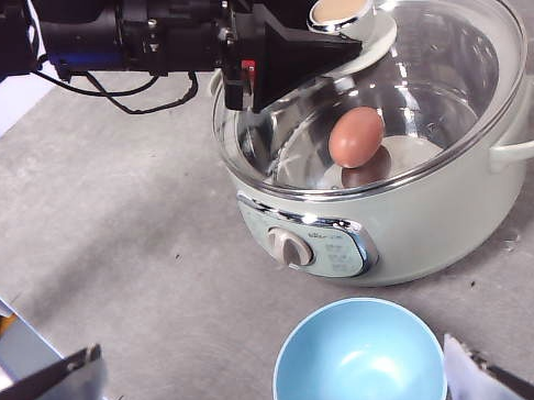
The brown egg at 356,136 never gets reached by a sideways scan starting at the image centre if the scan goes which way, right or left? Format: JSON
Answer:
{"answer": "left"}
With y pointing up, when moving the mouse from the steamer at 436,231 to the brown egg at 356,136, is the vertical offset negative or positive? Format: JSON
Answer:
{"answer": "positive"}
